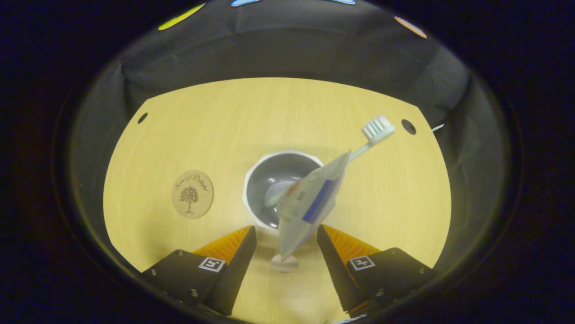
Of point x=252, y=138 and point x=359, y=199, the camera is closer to point x=359, y=199.
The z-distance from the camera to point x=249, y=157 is 23.9 centimeters.
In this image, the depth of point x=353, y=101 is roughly 30.9 centimeters.
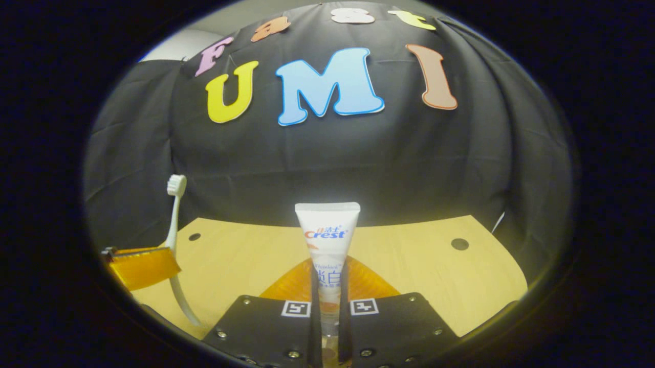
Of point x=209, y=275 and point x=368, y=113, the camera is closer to point x=209, y=275.
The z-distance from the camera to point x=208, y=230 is 48.1 centimeters.
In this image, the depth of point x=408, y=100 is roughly 39.3 centimeters.
